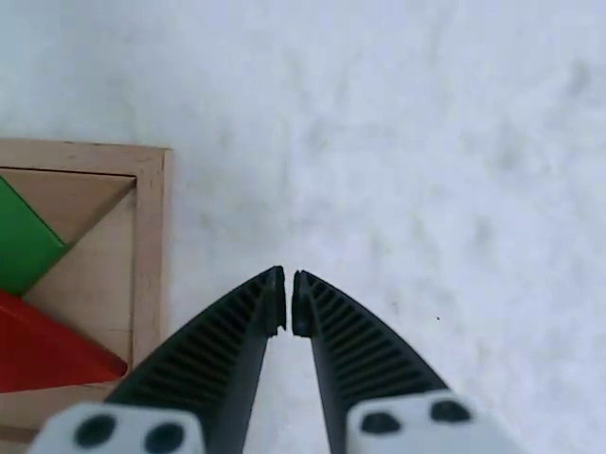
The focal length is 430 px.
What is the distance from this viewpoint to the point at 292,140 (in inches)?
5.93

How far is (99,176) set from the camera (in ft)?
0.495

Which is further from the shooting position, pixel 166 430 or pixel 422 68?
pixel 422 68

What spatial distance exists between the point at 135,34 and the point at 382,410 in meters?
0.147

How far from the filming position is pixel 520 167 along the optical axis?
0.143 m

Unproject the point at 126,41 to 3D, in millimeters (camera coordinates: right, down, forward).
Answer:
(-62, -65, 156)

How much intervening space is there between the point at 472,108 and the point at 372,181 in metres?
0.040

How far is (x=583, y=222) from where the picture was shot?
0.467ft

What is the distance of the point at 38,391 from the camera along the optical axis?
6.65 inches

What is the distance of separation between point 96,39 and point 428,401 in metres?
0.159

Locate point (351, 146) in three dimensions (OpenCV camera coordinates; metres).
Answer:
(0.019, -0.026, 0.148)

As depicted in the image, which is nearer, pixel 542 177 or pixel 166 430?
pixel 166 430

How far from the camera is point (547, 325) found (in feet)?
0.485

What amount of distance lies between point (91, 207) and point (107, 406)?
93mm

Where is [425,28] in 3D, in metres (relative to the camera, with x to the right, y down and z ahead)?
(0.042, -0.063, 0.141)

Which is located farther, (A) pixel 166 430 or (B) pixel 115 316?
(B) pixel 115 316

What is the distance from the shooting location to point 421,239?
14.9 cm

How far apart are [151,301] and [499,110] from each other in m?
0.136

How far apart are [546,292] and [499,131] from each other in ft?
0.187

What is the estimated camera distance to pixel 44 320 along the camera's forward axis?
15.6 centimetres

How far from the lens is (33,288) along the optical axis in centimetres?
16.0
